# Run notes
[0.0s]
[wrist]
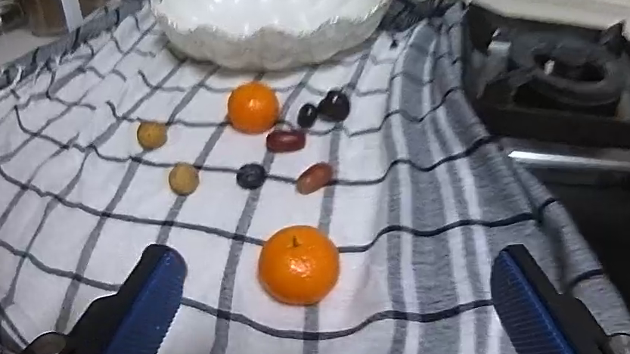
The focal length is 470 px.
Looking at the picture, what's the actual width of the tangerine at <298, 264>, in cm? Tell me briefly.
The width of the tangerine at <298, 264> is 4.6 centimeters.
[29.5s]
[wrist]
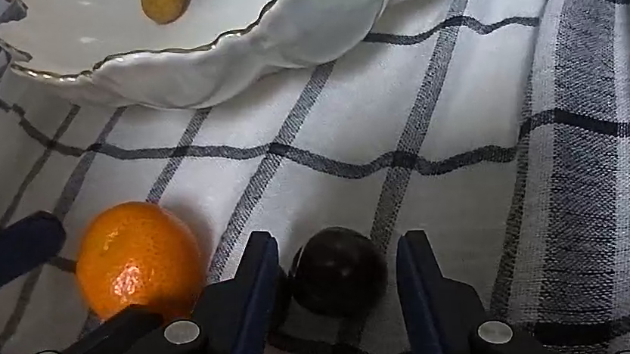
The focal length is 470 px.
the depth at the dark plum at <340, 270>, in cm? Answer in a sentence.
The image puts the dark plum at <340, 270> at a depth of 11.7 centimeters.
